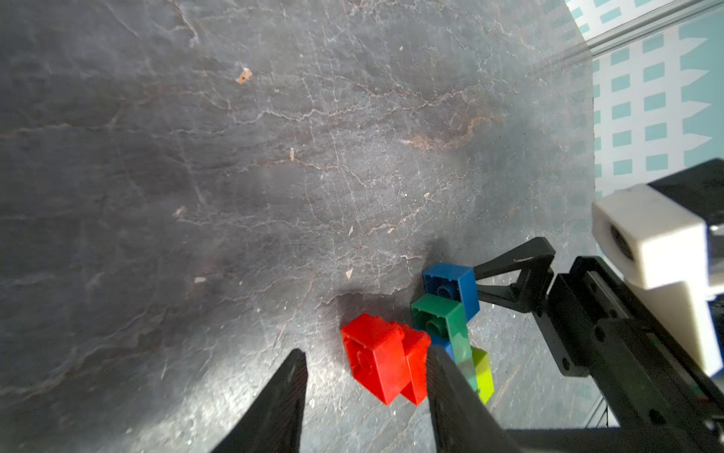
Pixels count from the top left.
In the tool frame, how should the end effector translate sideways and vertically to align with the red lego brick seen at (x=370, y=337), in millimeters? 4 mm right; 28 mm down
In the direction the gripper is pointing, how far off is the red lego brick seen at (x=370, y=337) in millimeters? 34 mm
